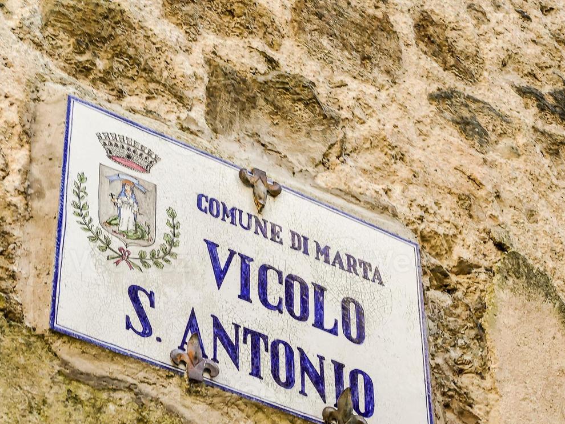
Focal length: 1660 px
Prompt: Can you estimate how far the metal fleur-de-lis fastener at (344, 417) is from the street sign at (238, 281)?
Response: about 23 centimeters

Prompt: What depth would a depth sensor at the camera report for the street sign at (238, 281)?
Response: about 226 centimeters

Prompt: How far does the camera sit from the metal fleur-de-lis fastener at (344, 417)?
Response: about 222 centimeters

